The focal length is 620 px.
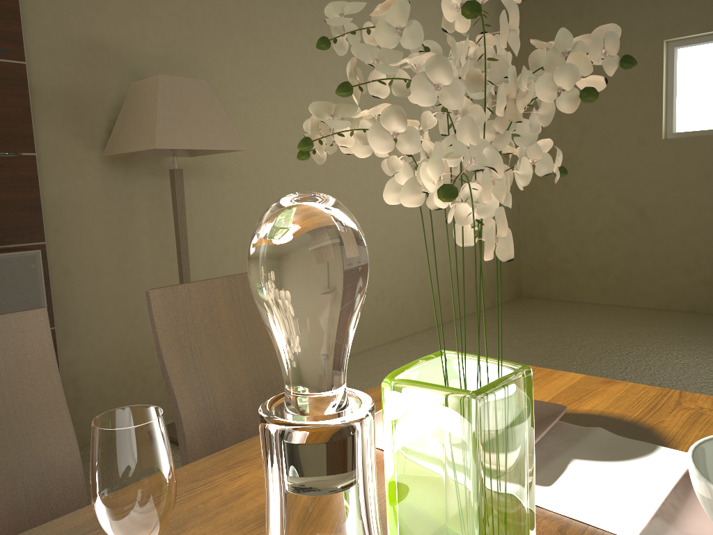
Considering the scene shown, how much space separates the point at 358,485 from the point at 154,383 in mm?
3354

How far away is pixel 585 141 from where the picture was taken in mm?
5901

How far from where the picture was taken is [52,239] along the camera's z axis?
2.94m

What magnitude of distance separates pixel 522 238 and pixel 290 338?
6.47 meters

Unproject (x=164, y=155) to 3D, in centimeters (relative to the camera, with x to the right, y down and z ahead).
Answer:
(-102, -59, 328)

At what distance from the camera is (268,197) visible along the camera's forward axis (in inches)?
154

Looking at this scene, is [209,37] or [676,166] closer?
[209,37]

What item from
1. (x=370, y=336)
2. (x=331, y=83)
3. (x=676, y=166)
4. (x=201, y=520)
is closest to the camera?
(x=201, y=520)

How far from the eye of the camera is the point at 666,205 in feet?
18.1

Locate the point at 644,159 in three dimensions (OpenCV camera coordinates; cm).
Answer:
(260, -98, 557)

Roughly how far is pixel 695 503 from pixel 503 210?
0.52 meters

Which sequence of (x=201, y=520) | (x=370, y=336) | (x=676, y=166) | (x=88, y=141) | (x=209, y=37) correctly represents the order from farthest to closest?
(x=676, y=166) → (x=370, y=336) → (x=209, y=37) → (x=88, y=141) → (x=201, y=520)

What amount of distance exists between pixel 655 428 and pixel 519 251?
218 inches

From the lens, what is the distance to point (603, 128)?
19.0ft

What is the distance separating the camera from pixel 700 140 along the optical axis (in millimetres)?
5261

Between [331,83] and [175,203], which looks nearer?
[175,203]

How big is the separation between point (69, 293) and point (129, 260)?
346 mm

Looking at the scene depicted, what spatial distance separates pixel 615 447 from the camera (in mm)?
988

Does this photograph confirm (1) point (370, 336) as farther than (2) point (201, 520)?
Yes

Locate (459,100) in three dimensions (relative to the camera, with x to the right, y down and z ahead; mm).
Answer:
(85, -138, 510)

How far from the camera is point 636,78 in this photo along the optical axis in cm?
553

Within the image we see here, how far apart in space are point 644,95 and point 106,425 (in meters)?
5.91

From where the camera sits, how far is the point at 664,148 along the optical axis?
545 centimetres
